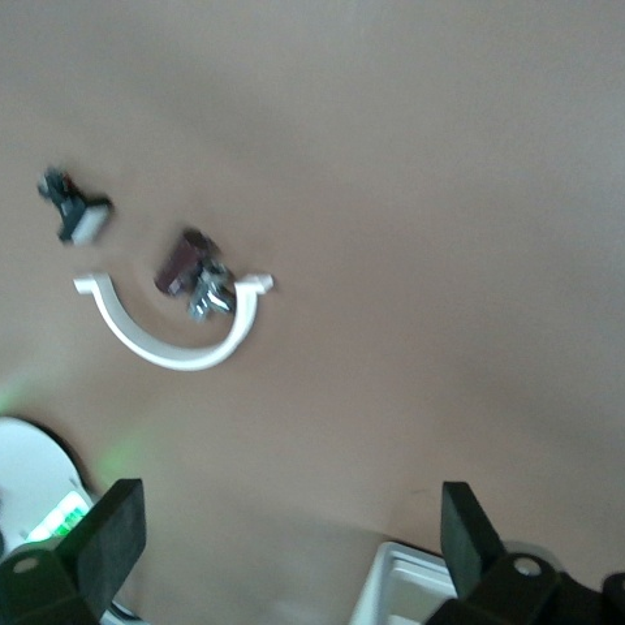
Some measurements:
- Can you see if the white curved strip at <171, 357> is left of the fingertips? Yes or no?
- yes
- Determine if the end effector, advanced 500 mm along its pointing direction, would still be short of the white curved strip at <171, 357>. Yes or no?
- no
